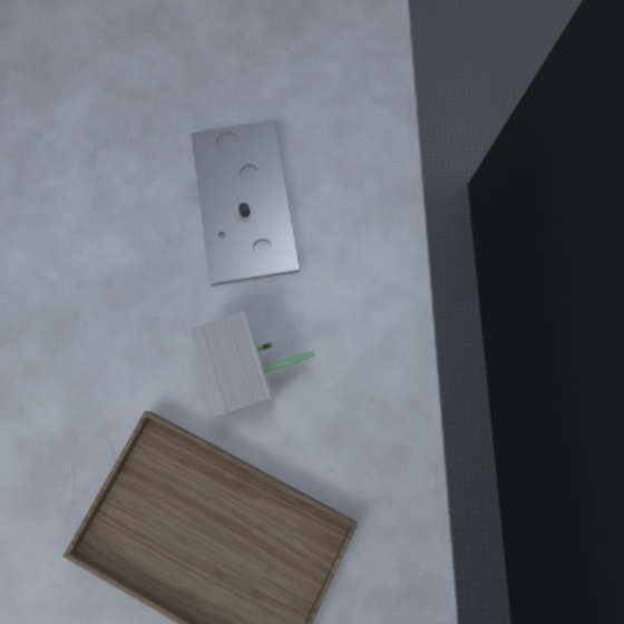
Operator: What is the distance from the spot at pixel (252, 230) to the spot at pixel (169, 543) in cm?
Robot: 31.8
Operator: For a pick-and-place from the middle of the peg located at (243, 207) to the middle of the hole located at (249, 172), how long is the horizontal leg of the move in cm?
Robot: 4.6
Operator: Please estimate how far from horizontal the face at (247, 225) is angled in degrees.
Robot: 0
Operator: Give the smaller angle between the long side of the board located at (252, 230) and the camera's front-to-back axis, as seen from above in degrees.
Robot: 7
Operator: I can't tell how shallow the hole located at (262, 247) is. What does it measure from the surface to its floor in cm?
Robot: 0.6
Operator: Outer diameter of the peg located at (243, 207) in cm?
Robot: 1.1
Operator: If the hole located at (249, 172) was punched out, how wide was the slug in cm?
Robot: 2.0
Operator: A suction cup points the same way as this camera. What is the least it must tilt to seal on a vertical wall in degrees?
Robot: 78
